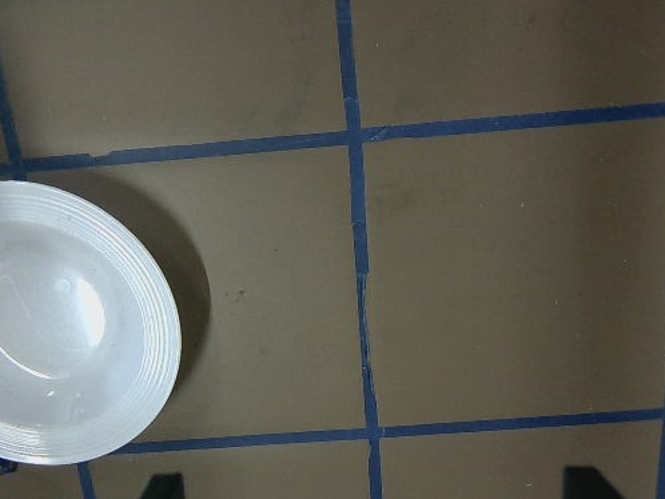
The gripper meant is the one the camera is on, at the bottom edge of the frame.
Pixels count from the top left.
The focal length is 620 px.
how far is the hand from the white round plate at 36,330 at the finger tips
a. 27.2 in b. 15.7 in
b
